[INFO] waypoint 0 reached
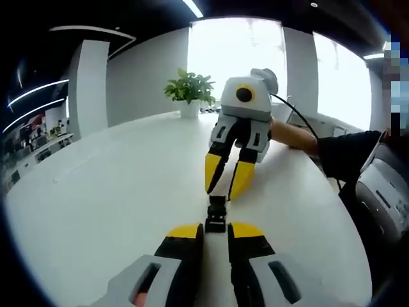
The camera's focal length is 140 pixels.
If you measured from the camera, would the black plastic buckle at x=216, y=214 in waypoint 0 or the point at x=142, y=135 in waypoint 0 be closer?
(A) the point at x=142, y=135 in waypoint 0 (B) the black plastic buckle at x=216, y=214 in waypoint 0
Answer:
(B) the black plastic buckle at x=216, y=214 in waypoint 0
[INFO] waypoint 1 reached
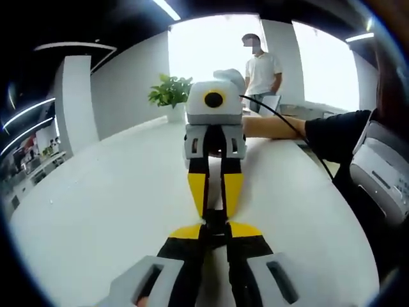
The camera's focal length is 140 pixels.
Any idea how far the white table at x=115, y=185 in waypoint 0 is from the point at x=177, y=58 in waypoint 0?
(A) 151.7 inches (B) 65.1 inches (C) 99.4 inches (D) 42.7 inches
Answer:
(C) 99.4 inches
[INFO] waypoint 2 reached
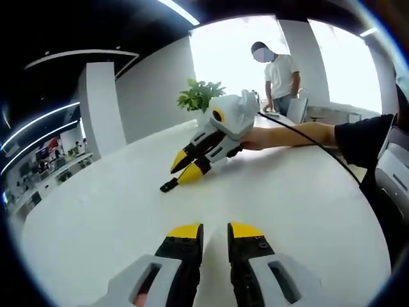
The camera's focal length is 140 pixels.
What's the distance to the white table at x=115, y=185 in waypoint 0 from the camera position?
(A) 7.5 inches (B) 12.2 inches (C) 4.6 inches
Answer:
(A) 7.5 inches
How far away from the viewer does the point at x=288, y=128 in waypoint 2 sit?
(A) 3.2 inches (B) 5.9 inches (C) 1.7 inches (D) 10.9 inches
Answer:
(D) 10.9 inches
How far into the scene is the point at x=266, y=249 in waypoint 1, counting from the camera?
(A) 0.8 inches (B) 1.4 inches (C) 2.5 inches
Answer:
(C) 2.5 inches
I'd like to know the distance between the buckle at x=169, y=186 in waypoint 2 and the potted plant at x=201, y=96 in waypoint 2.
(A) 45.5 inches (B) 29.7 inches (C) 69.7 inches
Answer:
(B) 29.7 inches
